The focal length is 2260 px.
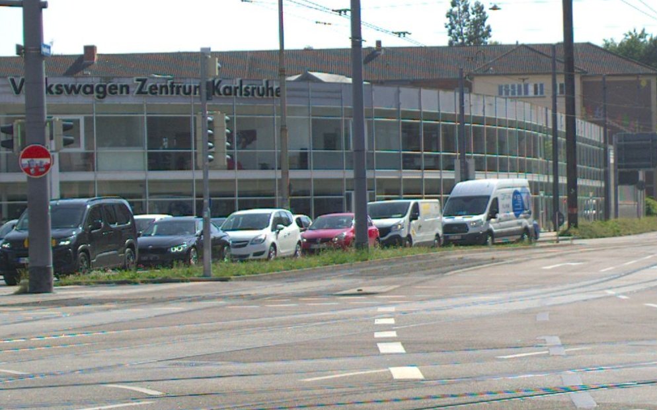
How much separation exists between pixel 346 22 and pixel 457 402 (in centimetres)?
3752

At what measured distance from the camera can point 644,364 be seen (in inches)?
785

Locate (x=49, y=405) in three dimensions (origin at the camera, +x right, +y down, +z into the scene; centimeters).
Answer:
(-212, 151, 1720)

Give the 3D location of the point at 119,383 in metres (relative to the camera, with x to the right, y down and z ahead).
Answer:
(-1.77, 1.51, 19.21)

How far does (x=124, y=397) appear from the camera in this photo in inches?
695

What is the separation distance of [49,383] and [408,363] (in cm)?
352

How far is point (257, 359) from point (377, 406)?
5501 mm

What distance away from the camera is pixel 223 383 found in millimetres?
18851

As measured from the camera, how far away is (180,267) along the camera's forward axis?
50.7 meters

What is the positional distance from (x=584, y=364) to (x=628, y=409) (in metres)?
4.38

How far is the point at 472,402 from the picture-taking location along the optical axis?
54.2 feet

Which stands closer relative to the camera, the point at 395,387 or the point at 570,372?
the point at 395,387

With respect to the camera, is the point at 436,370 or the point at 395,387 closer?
the point at 395,387

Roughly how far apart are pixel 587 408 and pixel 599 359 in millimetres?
4976

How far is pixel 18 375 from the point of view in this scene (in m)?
20.4

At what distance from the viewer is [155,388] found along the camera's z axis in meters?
18.2

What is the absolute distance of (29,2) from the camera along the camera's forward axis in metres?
41.9

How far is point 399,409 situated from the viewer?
16.1 meters

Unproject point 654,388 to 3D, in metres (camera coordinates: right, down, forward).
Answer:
(2.53, 1.41, 17.52)

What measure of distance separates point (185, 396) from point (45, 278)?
80.4 ft
